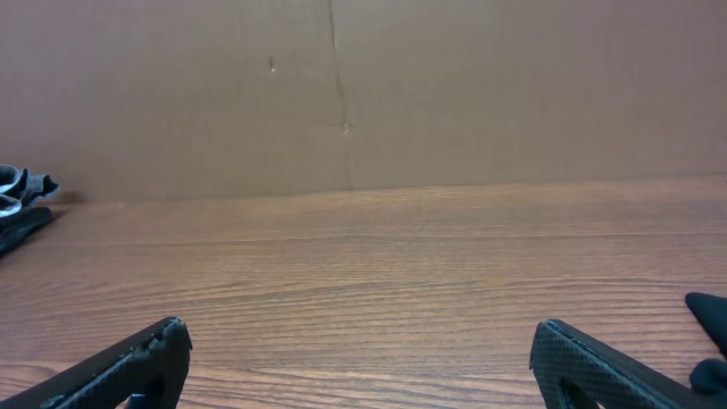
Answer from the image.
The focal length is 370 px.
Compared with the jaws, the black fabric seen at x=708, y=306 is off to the right.
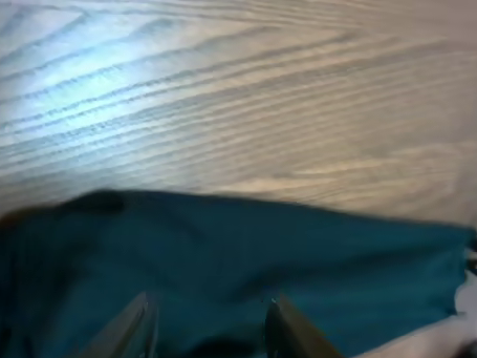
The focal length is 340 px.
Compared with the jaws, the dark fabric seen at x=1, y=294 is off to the left.
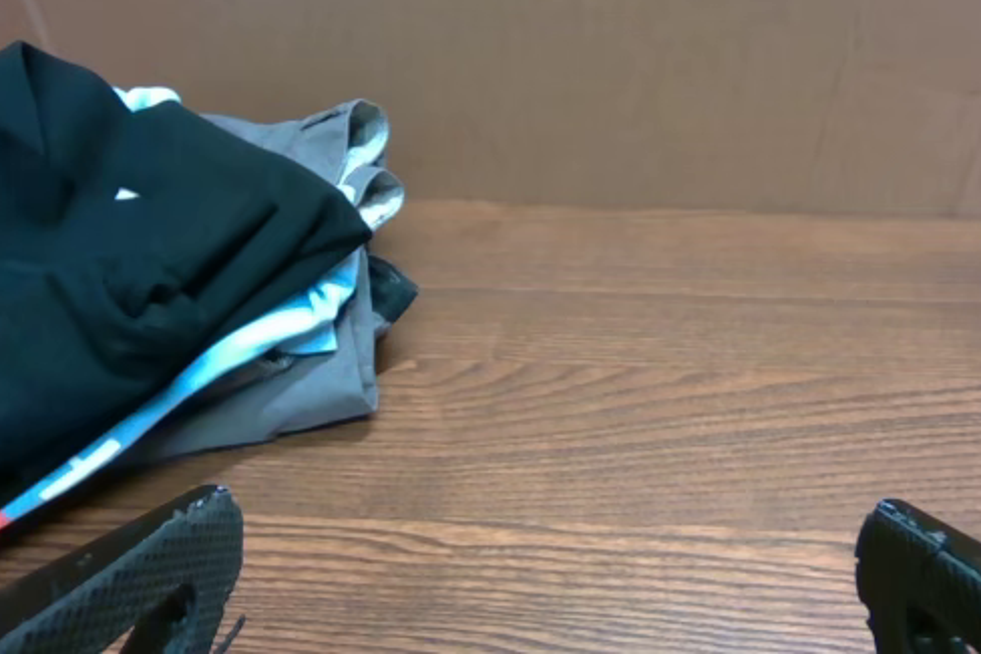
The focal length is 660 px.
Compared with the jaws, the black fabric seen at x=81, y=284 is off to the left.
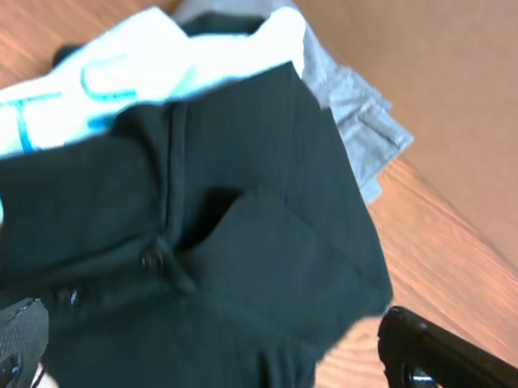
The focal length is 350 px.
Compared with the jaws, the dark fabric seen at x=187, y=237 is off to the left.
